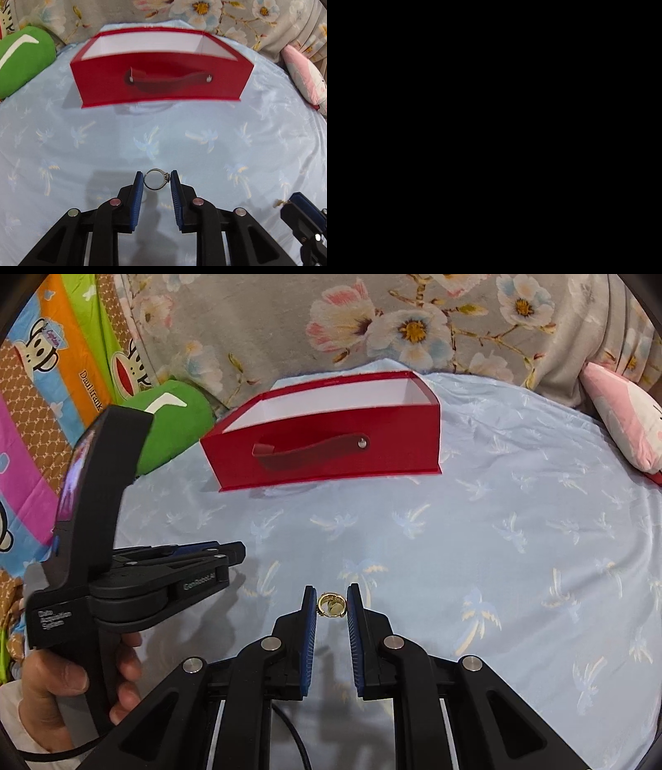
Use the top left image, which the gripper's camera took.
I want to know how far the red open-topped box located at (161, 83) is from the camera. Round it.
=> Approx. 19 centimetres.
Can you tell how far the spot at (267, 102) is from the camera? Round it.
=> Approx. 29 centimetres.
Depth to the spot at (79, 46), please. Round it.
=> Approx. 39 centimetres.
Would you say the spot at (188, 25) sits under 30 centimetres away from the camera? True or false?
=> False.
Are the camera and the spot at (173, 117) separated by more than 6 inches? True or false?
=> True.
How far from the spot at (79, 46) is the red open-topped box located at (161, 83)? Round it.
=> Approx. 45 centimetres.
